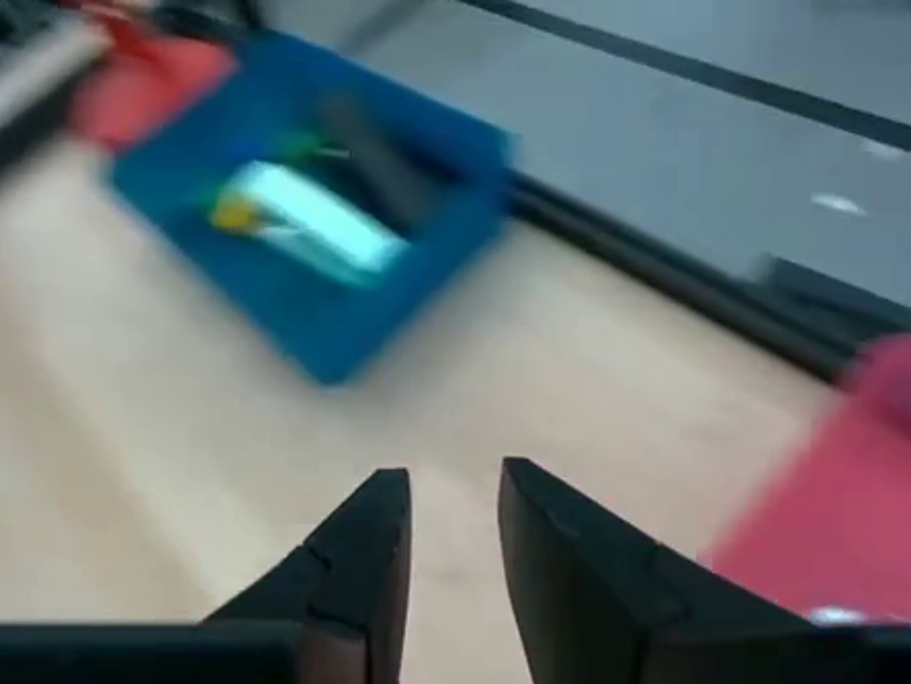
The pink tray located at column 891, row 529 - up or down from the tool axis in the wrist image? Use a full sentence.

The gripper, to aim squarely at the pink tray, must move in the image down.

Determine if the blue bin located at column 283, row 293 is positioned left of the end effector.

Yep.

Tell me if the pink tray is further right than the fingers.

Yep.

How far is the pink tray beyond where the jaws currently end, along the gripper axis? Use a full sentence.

The axial distance from the jaws to the pink tray is 15.0 centimetres.

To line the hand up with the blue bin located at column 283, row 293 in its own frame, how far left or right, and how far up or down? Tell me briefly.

Move 8.3 centimetres to the left and 5.6 centimetres down.

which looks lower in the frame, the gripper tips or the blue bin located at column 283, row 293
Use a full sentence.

The gripper tips are lower in the frame.

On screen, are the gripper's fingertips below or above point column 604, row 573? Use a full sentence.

In the shot, the gripper's fingertips are above point column 604, row 573.

